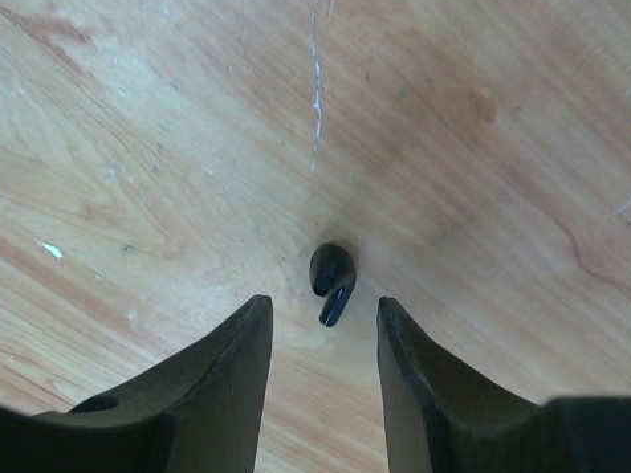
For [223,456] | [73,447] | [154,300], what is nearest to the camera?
[73,447]

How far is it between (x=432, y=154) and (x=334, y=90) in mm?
31

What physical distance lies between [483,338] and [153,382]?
0.387 ft

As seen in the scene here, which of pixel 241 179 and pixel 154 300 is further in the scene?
pixel 154 300

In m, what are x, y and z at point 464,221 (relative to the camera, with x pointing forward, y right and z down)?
(0.148, 0.044, -0.004)

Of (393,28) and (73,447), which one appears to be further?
(393,28)

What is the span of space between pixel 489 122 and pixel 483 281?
51 millimetres

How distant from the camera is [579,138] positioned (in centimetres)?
13.1

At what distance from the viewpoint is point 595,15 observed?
0.115 meters

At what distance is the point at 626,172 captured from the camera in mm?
134

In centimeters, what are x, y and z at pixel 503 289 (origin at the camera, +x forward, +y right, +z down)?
(15.9, 5.9, 1.7)

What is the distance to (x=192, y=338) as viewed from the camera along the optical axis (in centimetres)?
18.7

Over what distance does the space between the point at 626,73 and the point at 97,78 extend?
135 millimetres

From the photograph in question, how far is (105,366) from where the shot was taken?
0.201 metres

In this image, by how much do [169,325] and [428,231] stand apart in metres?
0.098

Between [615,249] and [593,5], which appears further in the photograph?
[615,249]

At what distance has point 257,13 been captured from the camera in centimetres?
12.6

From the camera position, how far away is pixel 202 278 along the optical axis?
172 millimetres

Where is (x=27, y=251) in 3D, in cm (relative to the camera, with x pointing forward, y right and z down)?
(17.6, -9.5, 0.5)

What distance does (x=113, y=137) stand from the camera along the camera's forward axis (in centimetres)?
14.9

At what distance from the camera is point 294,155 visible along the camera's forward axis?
5.69 inches

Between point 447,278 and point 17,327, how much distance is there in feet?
0.516

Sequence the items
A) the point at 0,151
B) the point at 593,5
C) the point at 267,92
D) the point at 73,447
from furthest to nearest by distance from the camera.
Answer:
the point at 0,151
the point at 267,92
the point at 593,5
the point at 73,447
